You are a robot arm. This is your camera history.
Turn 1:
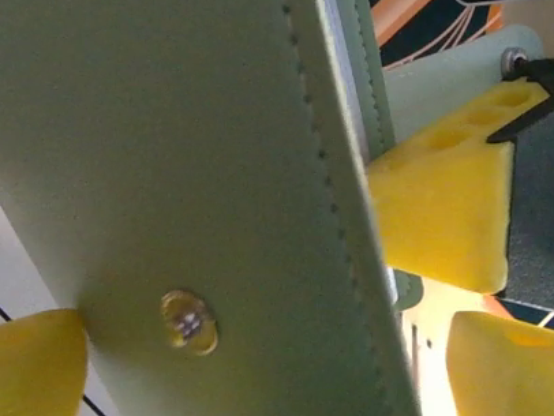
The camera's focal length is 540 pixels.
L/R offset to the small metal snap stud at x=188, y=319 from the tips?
left 0.4in
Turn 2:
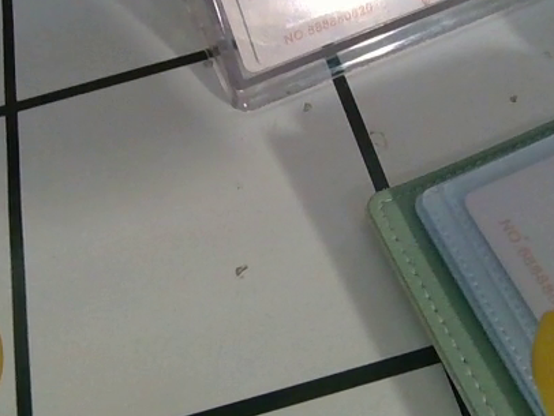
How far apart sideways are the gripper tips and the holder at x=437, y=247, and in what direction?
right 1.6in
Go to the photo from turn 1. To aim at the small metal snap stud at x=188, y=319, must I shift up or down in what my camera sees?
up
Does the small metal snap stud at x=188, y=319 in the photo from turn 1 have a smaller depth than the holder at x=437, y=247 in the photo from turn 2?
yes
